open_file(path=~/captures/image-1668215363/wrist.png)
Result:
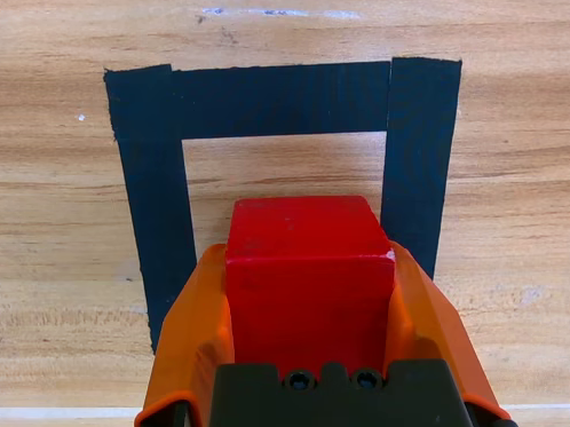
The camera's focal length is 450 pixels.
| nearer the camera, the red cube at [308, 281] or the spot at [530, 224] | The red cube at [308, 281] |
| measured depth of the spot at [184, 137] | 13.8 cm |
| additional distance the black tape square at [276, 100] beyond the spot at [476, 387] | 4.7 cm |
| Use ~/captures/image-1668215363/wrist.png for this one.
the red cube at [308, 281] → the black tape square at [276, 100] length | 5.7 cm |
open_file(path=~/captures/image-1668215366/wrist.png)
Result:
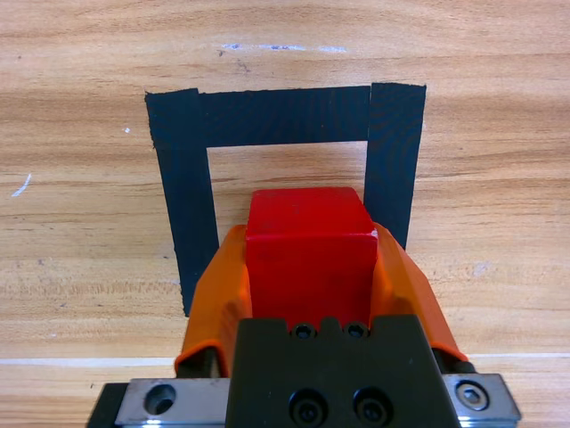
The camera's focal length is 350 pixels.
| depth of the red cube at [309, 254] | 10.8 cm |
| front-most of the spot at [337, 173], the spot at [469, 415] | The spot at [469, 415] |
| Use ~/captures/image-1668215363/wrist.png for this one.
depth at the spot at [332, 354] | 11.7 cm |
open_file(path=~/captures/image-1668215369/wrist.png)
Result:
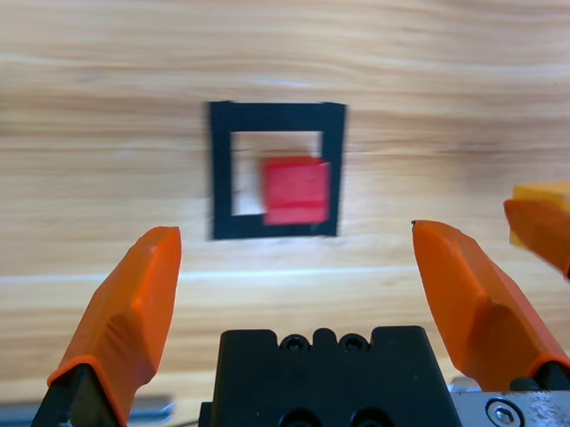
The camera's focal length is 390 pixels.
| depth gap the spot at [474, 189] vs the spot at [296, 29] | 5.0 cm |
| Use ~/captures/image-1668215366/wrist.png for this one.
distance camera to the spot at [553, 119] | 12.9 cm |
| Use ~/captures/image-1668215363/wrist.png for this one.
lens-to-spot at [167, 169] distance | 14.2 cm |
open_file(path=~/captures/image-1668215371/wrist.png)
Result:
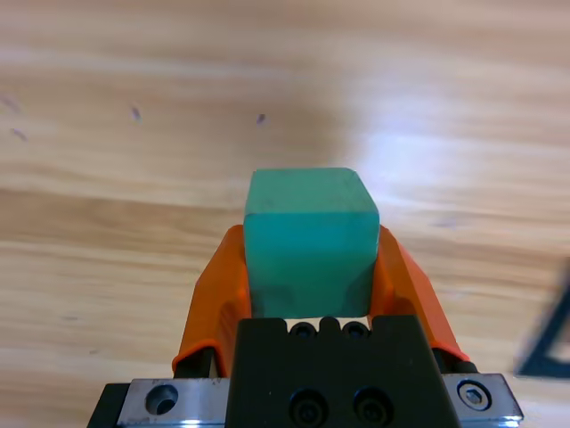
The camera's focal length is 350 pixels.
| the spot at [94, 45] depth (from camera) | 17.0 cm |
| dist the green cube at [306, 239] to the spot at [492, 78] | 13.1 cm |
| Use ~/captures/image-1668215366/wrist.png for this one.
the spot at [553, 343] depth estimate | 17.4 cm |
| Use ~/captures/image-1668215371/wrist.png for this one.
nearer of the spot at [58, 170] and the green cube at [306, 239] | The green cube at [306, 239] |
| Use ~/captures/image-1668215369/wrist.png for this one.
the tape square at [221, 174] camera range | 28.8 cm |
